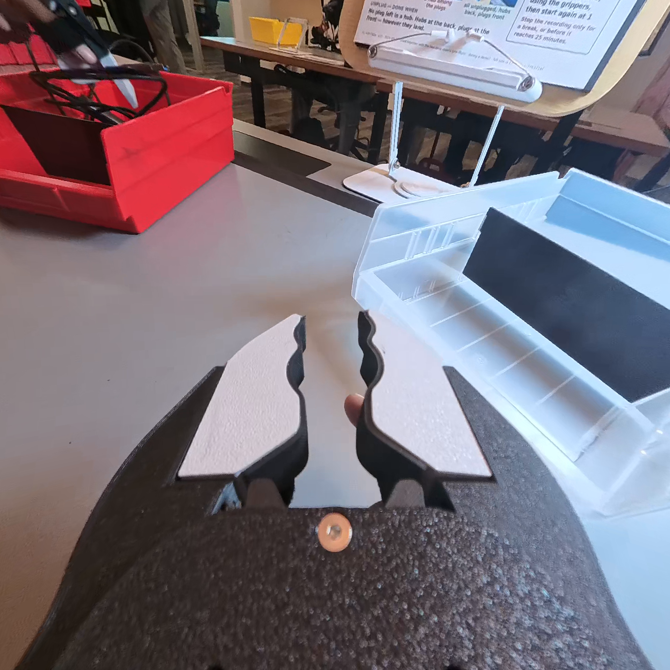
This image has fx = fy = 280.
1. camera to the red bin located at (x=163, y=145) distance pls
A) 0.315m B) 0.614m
A)
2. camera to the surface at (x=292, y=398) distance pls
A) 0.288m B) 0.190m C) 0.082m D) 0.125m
C)
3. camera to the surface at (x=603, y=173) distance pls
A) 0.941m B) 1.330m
B)
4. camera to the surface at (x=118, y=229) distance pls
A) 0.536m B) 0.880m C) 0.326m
C)
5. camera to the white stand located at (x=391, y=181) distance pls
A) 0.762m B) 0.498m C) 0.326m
B)
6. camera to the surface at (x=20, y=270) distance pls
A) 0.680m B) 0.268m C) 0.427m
B)
